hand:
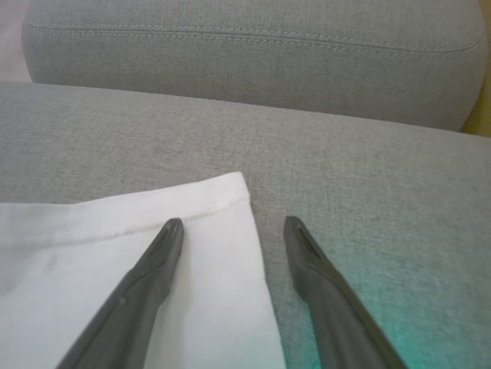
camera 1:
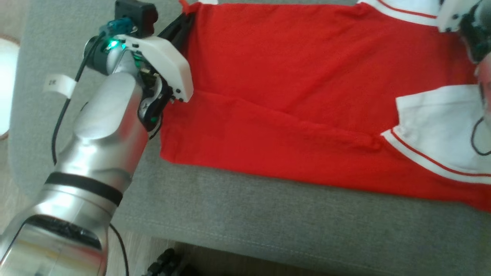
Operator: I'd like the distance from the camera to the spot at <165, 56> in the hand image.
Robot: roughly 271 mm
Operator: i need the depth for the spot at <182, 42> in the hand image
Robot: roughly 264 mm
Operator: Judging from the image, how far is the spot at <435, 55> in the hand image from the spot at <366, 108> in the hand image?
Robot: roughly 72 mm
